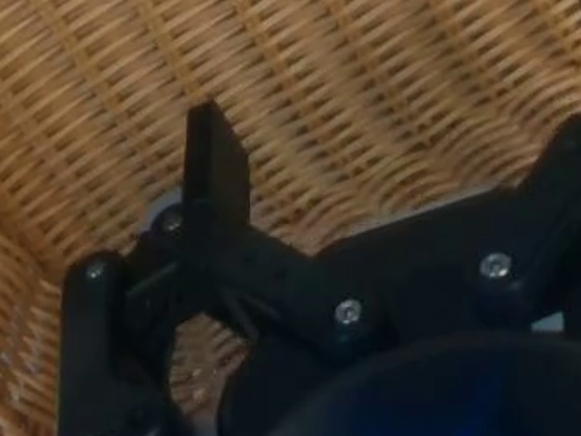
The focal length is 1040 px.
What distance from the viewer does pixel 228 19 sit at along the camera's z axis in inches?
12.44

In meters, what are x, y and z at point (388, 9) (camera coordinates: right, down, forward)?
(0.030, -0.063, 0.318)

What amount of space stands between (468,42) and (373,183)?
0.054 m

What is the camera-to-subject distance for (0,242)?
33.4 cm

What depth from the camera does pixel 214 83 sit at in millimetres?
323

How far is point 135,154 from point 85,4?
50 millimetres

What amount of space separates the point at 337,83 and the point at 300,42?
0.018m

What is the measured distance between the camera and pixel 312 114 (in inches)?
13.00

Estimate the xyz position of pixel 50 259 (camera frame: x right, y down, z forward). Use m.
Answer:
(-0.079, 0.014, 0.343)

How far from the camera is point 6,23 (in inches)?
12.28

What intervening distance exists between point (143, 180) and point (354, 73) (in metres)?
0.075

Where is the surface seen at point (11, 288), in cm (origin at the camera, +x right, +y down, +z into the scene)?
(-8.9, 2.2, 33.2)

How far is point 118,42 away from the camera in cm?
31.6

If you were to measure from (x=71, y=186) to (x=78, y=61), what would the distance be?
42 millimetres

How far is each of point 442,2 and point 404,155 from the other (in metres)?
0.051

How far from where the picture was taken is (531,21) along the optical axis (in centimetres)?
32.2

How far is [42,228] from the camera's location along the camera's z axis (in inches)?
13.38

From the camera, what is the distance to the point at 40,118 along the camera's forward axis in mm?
326
